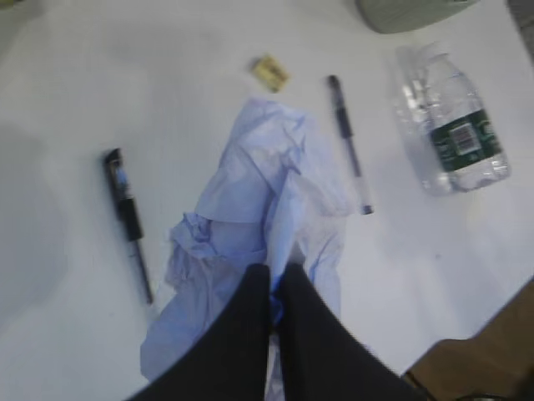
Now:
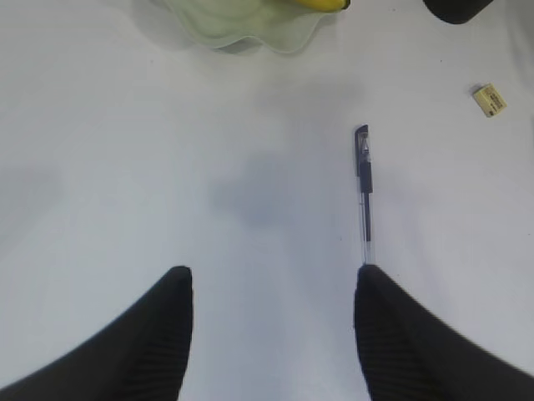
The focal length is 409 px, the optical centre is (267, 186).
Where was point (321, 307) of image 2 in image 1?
out of view
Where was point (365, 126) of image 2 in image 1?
[117, 150]
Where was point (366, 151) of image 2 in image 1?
[124, 184]
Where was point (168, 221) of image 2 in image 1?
out of view
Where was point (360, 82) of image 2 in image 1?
[94, 92]
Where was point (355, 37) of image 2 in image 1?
[70, 30]
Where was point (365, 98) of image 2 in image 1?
[107, 113]
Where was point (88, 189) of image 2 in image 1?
out of view
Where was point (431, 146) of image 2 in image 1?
[211, 149]
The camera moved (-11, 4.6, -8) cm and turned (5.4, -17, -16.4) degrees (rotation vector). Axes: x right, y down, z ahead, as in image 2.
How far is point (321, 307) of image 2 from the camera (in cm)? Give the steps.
In image 1: out of view, so can't triangulate
Estimated depth ≈ 35.8 cm
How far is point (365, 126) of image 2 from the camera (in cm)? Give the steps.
In image 1: (117, 150)
Lens distortion: small
Without the rotation = (117, 150) rotated by (-5.4, 17, 16.4) degrees = (253, 168)
Parallax in x = 253 - 365 = -112 px
Pixels from centre = 253 - 267 = -14 px
Depth = (focal length · move right - pixels from centre · move ahead) / parallax = (409 · (-11) - (-14) · (-8)) / (-112) = (-4499 - 112) / (-112) = -4611 / (-112) = 41.2 cm
